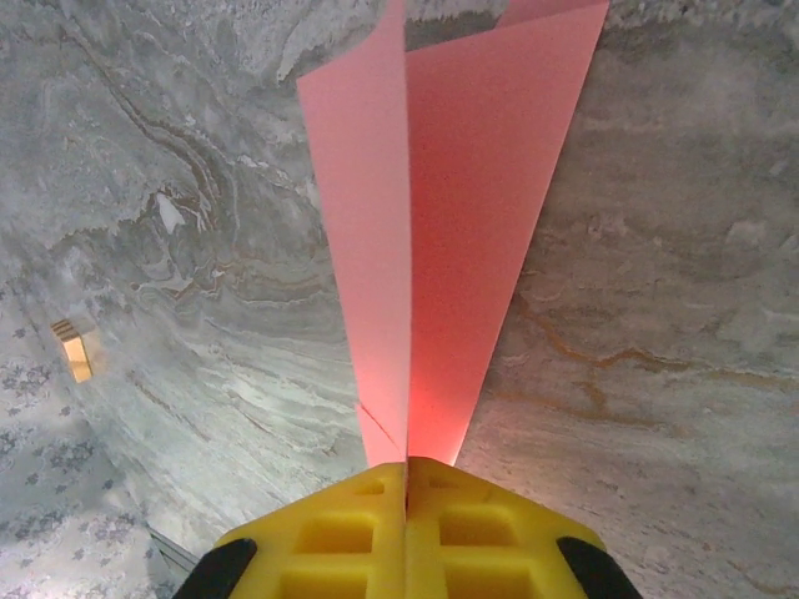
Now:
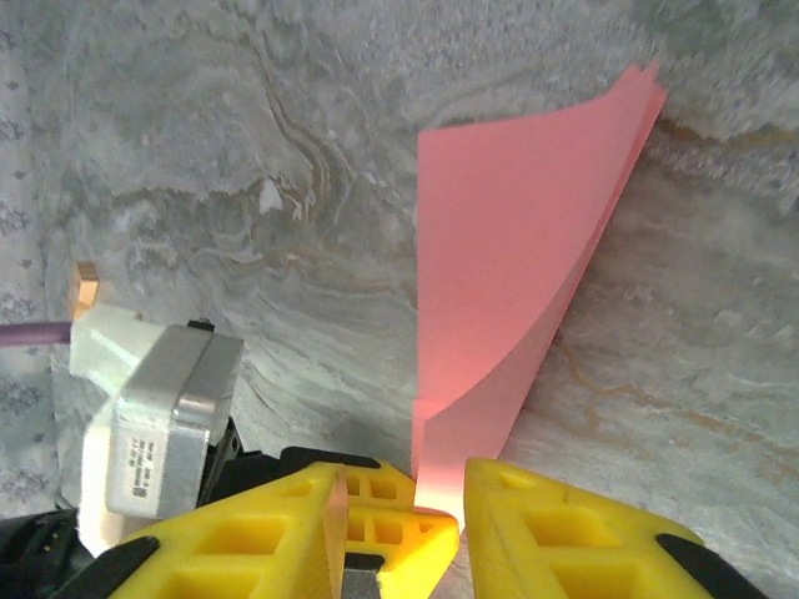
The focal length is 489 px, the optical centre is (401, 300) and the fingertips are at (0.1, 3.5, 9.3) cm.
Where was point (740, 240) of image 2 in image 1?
[737, 109]
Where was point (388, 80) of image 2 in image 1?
[214, 28]
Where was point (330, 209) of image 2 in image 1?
[227, 210]
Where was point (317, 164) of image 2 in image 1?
[193, 161]
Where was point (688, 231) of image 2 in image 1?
[652, 118]
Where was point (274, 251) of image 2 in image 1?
[199, 271]
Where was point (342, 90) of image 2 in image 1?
[176, 60]
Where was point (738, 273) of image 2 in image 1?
[746, 163]
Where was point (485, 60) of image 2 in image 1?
out of view
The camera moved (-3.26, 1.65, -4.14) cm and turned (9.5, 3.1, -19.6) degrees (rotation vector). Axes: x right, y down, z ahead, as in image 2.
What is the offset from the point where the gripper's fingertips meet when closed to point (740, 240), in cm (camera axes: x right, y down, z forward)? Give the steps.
In image 1: (737, 109)
Lens distortion: small
Corrected for the turn = (737, 109) rotated by (-9.5, -3.1, 19.6) degrees = (719, 310)
Parallax in y = 310 - 240 = 70 px
Pixels from centre = 310 - 300 = 10 px
Depth = (focal length * move down - pixels from centre * move ahead) / parallax = (489 * 1.65 - 10 * (-4.14)) / 70 = (806.85 - (-41.4)) / 70 = 848.25 / 70 = 12.1 cm
Right of the camera = (x - centre x) * depth / focal length = (740 - 401) * 12.1 / 489 = 8.4 cm
Down from the camera = (y - centre y) * depth / focal length = (240 - 300) * 12.1 / 489 = -1.5 cm
From the fingertips = (right, down, depth) - fingertips = (8.4, -1.5, 12.1) - (0.1, 3.5, 9.3) = (8.3, -5.0, 2.8) cm
If I closed now, would that point be between the fingertips? no
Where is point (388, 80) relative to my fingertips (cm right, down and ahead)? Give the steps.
In image 1: (214, 28)
Lens distortion: small
Corrected for the turn = (214, 28) rotated by (-9.5, -3.1, 19.6) degrees = (283, 75)
Parallax in x = 283 - 388 = -105 px
Pixels from centre = 283 - 401 = -118 px
Depth = (focal length * move right - pixels from centre * move ahead) / parallax = (489 * (-3.26) - (-118) * (-4.14)) / (-105) = (-1594.14 - 488.52) / (-105) = -2082.66 / (-105) = 19.8 cm
Right of the camera = (x - centre x) * depth / focal length = (388 - 401) * 19.8 / 489 = -0.5 cm
Down from the camera = (y - centre y) * depth / focal length = (80 - 300) * 19.8 / 489 = -8.9 cm
From the fingertips = (right, down, depth) - fingertips = (-0.5, -8.9, 19.8) - (0.1, 3.5, 9.3) = (-0.6, -12.4, 10.5) cm
If I closed now, would that point be between the fingertips? no
